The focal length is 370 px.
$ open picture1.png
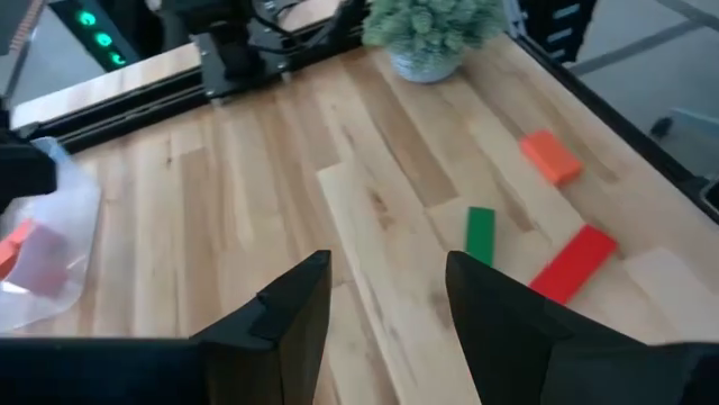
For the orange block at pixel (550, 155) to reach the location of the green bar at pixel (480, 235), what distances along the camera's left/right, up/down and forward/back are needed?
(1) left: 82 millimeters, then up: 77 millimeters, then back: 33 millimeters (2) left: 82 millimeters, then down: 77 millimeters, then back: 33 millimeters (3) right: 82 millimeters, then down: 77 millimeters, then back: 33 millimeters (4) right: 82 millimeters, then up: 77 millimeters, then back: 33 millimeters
(2)
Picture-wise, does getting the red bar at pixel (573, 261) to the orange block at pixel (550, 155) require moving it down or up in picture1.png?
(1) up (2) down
(1)
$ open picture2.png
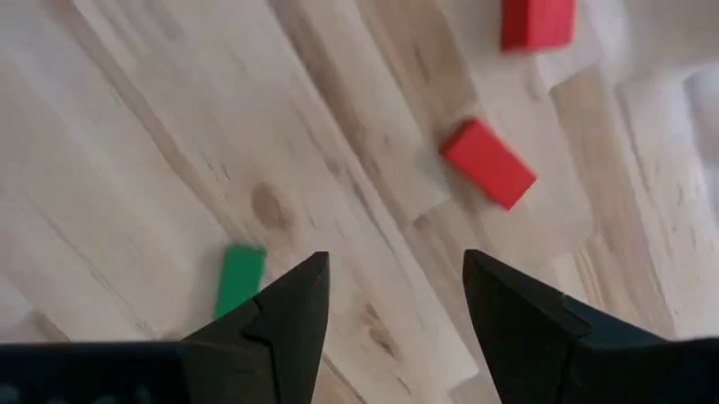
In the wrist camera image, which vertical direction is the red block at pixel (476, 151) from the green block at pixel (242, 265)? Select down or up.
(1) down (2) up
(2)
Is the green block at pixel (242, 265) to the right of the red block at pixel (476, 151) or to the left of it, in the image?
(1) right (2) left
(2)
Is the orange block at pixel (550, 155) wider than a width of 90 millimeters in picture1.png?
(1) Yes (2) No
(2)
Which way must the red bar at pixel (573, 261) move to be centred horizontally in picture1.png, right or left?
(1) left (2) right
(1)
